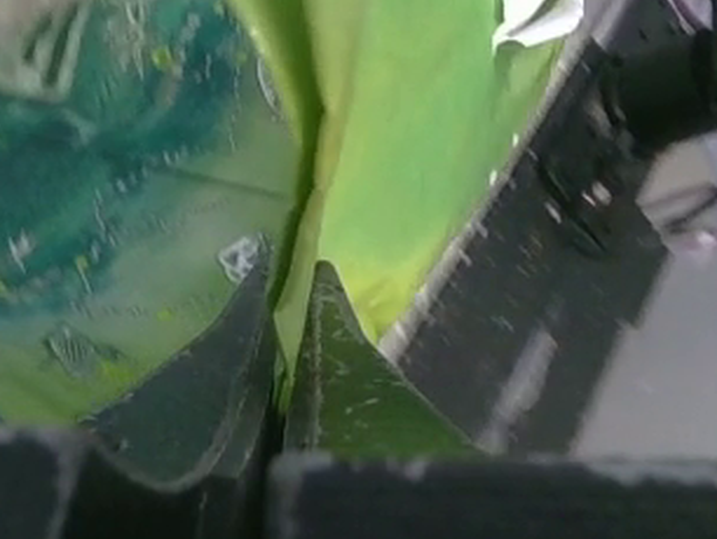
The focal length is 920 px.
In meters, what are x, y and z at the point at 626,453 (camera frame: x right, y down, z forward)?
(0.147, 0.100, 0.521)

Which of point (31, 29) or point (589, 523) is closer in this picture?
point (589, 523)

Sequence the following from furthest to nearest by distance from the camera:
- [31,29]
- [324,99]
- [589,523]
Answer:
[31,29]
[324,99]
[589,523]

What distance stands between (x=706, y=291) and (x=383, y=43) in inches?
19.36

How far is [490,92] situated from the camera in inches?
7.70

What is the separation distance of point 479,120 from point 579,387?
335 millimetres

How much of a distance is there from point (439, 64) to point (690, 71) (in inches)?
14.79

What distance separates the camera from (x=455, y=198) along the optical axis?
0.191 m

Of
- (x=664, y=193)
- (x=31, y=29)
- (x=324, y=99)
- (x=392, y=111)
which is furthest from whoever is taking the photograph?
(x=664, y=193)

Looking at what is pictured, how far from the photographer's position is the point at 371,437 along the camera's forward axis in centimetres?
8.1

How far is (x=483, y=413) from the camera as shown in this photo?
458 millimetres

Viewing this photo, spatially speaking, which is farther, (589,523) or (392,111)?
(392,111)

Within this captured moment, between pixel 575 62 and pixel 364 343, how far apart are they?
0.478m

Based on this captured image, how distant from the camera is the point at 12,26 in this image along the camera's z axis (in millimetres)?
341

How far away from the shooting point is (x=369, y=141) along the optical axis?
159mm

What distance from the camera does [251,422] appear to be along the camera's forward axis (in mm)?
84

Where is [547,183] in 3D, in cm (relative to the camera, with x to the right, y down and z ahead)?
(10.5, -4.8, 51.2)

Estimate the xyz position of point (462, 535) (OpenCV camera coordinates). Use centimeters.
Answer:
(0.4, 0.9, 3.3)

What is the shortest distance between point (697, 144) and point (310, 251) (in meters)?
0.520

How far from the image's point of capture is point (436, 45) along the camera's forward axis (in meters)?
0.174

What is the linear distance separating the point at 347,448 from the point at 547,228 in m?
0.446

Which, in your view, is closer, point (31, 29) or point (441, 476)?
point (441, 476)

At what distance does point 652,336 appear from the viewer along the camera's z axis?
55.1cm
